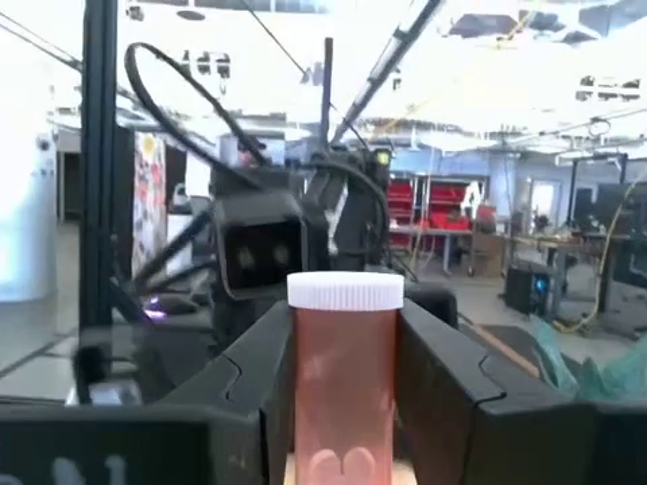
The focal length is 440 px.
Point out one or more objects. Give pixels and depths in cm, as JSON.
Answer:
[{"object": "red-pink bottle", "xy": [344, 384], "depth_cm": 9.3}]

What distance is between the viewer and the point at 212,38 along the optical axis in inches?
144.32

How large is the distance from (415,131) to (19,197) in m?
3.81

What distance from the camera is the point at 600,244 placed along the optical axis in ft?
15.12

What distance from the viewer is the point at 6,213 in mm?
3484

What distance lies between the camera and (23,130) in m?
3.46

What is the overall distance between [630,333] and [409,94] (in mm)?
3190

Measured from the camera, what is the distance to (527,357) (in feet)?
11.70

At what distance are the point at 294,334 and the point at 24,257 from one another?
4325 millimetres

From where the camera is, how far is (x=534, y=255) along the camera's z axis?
16.290ft

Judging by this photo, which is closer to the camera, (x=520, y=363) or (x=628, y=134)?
(x=520, y=363)

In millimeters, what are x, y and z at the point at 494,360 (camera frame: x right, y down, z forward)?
(28, 19, 73)

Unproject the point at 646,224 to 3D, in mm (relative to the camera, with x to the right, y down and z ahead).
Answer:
(3119, -175, 4391)

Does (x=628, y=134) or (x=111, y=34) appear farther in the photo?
(x=628, y=134)

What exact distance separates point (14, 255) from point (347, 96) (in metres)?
3.39

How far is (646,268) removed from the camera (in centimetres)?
449.5

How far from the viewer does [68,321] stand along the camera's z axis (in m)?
3.40

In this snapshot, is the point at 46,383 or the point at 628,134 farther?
the point at 628,134
